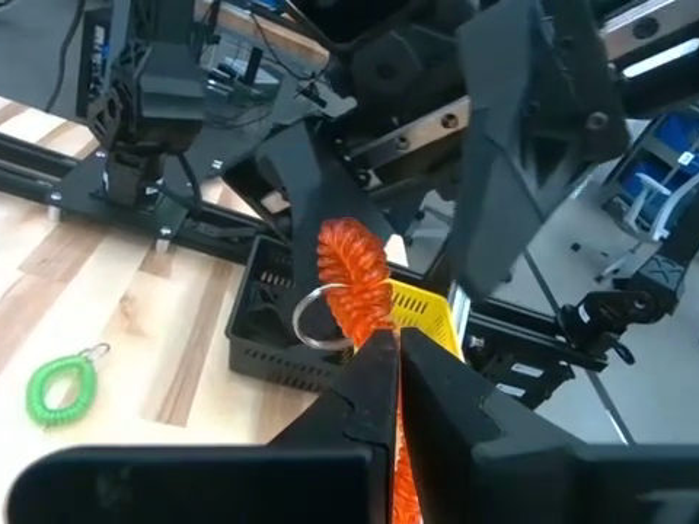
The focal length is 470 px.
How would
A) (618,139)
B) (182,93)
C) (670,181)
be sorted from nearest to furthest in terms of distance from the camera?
(618,139) → (182,93) → (670,181)

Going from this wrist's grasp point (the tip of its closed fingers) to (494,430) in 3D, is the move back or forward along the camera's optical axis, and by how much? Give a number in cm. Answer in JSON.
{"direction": "back", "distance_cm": 4.8}

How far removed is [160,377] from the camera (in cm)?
38.0

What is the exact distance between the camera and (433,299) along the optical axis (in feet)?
1.725

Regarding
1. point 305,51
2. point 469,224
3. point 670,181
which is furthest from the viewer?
point 670,181

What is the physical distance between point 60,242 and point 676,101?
49.0cm

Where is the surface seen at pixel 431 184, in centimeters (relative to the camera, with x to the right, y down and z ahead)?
(3.3, -3.1, 19.0)

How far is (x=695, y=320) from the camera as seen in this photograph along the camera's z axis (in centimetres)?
343.8

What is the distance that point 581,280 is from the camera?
10.127ft

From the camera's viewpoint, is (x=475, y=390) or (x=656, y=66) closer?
(x=475, y=390)

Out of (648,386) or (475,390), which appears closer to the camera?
(475,390)

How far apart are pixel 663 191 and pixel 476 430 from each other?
3.909 meters

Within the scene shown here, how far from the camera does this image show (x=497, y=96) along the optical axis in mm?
124

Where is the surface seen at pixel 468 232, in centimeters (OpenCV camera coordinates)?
(2.7, -0.7, 10.8)

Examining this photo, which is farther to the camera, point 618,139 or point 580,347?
point 580,347

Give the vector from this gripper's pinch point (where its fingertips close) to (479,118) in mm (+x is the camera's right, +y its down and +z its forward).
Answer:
(22, -58, 14)

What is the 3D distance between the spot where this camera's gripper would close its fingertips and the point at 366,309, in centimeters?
1.5

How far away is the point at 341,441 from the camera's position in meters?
0.058

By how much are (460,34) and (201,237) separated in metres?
0.430

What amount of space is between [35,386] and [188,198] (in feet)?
0.853

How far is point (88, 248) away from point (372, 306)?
43.3cm

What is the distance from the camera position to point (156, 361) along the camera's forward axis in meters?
0.390

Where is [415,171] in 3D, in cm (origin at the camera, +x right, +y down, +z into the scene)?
(2.6, -3.6, 18.5)

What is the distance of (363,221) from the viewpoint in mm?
179

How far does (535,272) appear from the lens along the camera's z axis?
9.725ft

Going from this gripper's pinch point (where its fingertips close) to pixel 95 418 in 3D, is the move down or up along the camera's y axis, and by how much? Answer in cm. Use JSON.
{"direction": "down", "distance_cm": 9.1}

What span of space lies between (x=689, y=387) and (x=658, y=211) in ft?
4.075
